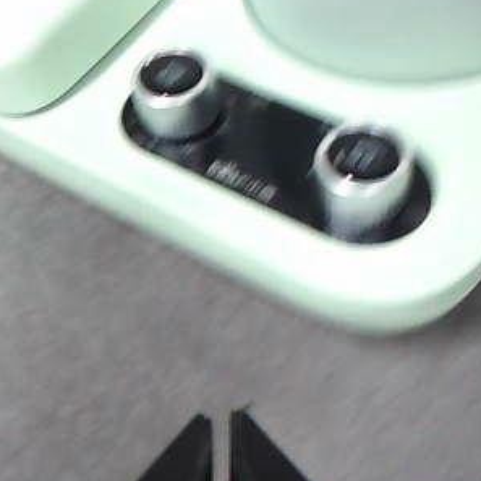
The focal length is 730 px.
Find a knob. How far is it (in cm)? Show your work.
Position in the image: (177, 102)
Opposite edges: (155, 56), (195, 136)
Size in the image = √((195 − 155)² + (136 − 56)²) = 89 px
True size ≈ 3.6 cm
Distance from the camera = focal length × true size / size in the image = 730 × 3.6 / 89 = 29.5 cm
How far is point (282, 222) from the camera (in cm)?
26.8
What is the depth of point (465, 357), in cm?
28.8
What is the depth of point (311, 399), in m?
0.287
